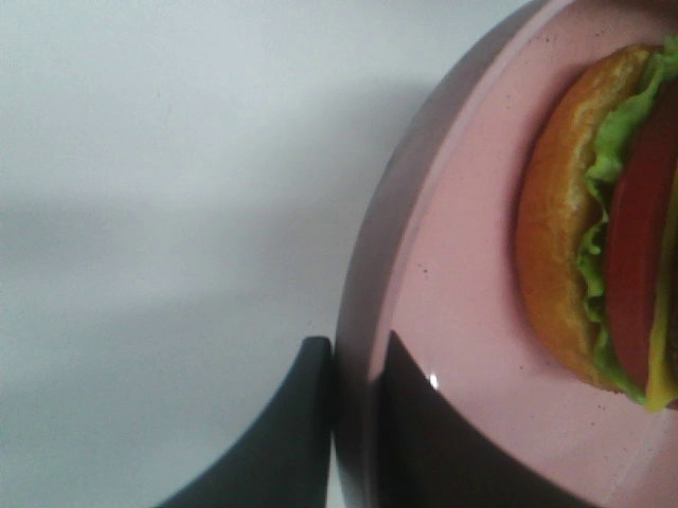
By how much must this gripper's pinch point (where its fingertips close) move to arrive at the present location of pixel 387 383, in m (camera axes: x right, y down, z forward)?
(0.004, -0.012, -0.021)

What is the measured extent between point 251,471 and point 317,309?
0.609 feet

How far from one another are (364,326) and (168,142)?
13.3 cm

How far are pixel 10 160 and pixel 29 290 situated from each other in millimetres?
45

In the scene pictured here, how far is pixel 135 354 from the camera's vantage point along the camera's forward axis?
211 millimetres

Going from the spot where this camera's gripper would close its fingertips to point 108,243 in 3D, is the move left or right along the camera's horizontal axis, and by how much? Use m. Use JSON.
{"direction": "left", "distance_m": 0.089}

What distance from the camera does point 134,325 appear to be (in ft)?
0.68

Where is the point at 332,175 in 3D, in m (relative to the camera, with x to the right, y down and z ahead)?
(-0.003, -0.027, 0.240)

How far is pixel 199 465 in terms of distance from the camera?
24.1 centimetres

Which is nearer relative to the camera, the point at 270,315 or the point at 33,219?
the point at 33,219

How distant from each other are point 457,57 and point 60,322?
210 millimetres

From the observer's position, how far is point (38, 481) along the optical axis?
203 millimetres

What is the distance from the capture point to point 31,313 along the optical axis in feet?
0.61

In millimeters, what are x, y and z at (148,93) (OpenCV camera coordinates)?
(-68, -50, 190)

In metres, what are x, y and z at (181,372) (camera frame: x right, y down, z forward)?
(-0.066, 0.058, 0.224)

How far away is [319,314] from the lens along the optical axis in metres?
0.26

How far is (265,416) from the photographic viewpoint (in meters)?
0.08

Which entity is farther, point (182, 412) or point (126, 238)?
point (182, 412)

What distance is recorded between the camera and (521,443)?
15.4cm

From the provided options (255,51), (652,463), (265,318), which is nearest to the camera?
(652,463)

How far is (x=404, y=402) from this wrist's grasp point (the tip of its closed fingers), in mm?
31

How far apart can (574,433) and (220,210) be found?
0.15m

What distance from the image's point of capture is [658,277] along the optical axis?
0.13m

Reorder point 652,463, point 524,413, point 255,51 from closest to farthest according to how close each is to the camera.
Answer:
point 524,413
point 652,463
point 255,51

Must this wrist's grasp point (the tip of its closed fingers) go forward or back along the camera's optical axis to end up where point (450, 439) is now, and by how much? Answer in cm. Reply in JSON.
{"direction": "back", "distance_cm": 4.0}

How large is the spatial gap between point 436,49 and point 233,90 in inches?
4.16

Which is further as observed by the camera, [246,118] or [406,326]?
[246,118]
